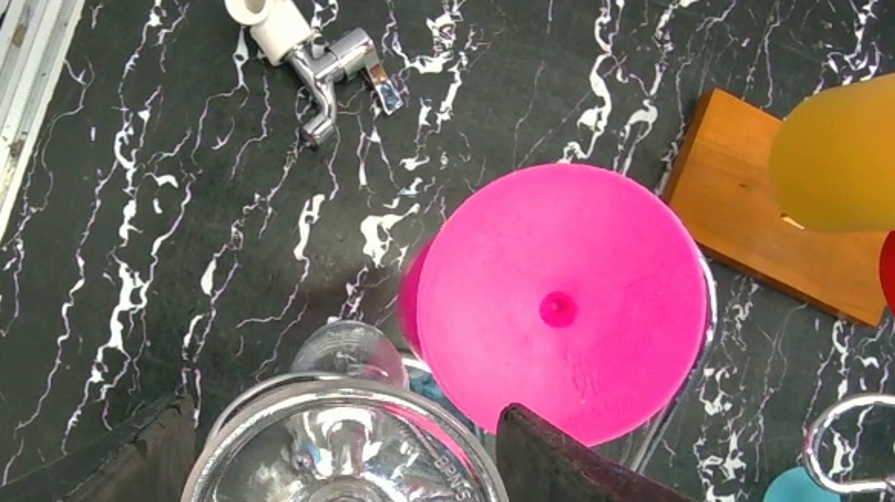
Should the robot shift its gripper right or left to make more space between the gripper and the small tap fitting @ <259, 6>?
right

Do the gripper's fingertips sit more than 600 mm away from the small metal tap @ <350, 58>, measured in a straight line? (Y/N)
N

